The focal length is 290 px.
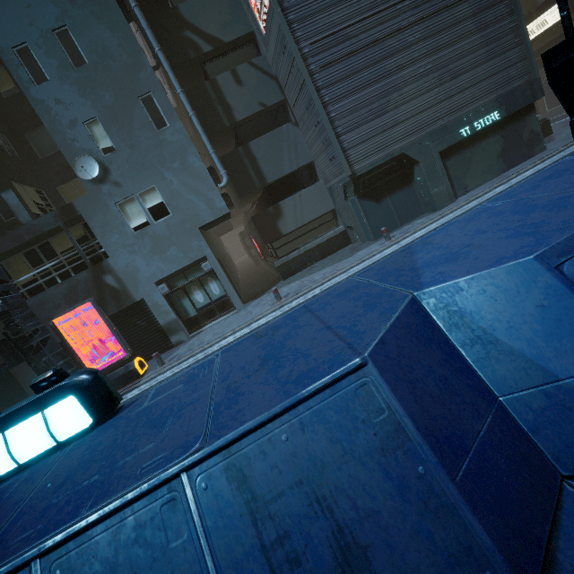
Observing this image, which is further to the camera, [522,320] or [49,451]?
[49,451]

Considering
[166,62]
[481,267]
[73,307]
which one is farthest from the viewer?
[166,62]

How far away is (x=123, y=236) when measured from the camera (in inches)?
456

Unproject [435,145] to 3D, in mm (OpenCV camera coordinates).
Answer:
(6077, -5783, 11750)

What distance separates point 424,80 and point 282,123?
20.3 feet

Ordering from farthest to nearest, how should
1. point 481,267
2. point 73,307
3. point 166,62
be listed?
point 166,62, point 73,307, point 481,267

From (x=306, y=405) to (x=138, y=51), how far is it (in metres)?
14.5

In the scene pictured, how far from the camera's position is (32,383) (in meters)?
2.07

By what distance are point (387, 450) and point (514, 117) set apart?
660 inches

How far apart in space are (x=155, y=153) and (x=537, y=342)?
1310cm

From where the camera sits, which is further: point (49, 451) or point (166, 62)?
point (166, 62)

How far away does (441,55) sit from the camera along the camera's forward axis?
11.3 meters

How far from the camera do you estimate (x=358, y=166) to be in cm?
1132

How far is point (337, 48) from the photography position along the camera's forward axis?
1057 centimetres

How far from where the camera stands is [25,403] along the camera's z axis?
203 cm

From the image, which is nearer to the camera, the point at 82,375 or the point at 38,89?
the point at 82,375

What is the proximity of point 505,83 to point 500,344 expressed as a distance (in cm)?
1579

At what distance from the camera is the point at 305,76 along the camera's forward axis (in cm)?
1037

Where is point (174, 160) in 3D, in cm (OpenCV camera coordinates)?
(-451, -509, 1151)

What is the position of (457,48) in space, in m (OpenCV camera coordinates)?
(6.75, -9.41, 11.34)

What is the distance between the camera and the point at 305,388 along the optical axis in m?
1.30

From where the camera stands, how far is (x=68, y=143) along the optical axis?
10812 millimetres

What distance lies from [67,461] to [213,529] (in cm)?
133
